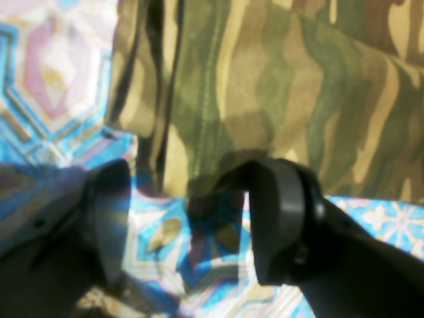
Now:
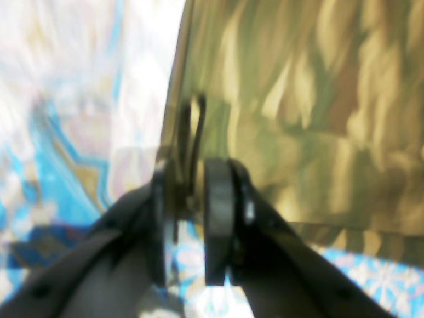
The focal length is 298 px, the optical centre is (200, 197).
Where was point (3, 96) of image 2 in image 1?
out of view
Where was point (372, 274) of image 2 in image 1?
[390, 217]
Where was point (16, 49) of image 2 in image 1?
out of view
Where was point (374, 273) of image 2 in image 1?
[392, 216]
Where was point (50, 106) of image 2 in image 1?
out of view
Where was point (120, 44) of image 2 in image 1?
out of view
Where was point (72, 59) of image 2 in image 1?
out of view
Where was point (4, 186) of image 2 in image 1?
out of view
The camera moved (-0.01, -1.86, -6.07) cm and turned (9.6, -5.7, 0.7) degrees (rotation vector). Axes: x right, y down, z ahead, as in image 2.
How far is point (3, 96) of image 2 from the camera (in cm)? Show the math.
Match in image 1: out of view, so can't triangulate
Depth by eye ≈ 16.4 cm
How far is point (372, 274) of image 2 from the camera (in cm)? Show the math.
Match in image 1: (390, 217)
Lens distortion: small
Without the rotation = (390, 217) rotated by (-9.6, 5.7, -0.7) degrees = (441, 269)
Disparity in x = 441 − 372 = 69 px
Pixels from centre = 441 − 200 = 241 px
Depth = (focal length × move right − pixels from centre × move ahead) / disparity = (298 × (-0.01) − 241 × (-6.07)) / 69 = (-2.98 − (-1462.87)) / 69 = 1459.89 / 69 = 21.2 cm
